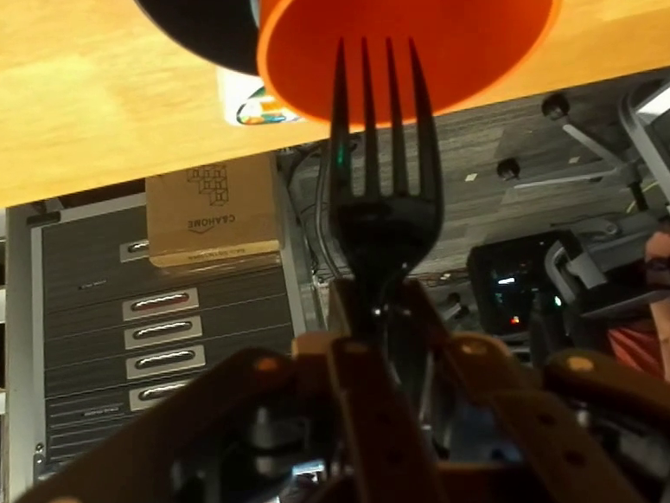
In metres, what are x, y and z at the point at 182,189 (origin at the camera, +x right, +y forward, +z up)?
(-0.397, 1.618, 0.163)

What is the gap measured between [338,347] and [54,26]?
0.261 m

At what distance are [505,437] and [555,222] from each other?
10.154 ft

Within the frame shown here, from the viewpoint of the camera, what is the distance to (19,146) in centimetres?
39.4

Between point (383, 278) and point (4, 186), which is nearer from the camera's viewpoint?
point (383, 278)

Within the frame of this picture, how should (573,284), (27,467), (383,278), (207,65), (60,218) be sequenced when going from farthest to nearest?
1. (573,284)
2. (60,218)
3. (27,467)
4. (207,65)
5. (383,278)

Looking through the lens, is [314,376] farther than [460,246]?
No

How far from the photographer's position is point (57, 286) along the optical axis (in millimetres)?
1679

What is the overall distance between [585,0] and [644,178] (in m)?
2.130

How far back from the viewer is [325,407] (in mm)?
121

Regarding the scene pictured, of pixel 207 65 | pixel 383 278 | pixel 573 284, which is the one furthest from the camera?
pixel 573 284

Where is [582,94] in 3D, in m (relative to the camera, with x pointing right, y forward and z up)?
(0.720, 1.971, 0.462)

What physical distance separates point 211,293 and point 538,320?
4.101 feet

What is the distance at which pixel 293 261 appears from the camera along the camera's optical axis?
1.646 meters

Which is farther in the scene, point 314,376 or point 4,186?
point 4,186

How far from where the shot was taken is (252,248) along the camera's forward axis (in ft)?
5.166

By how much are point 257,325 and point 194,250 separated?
246 mm

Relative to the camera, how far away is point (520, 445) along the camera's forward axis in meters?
0.095

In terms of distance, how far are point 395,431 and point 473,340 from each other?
1.71 inches

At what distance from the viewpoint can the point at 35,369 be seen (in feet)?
5.234

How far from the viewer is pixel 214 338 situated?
1574 mm

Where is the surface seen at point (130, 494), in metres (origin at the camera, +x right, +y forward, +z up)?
(-0.028, 0.085, -0.034)

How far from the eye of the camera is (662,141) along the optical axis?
3.768 ft
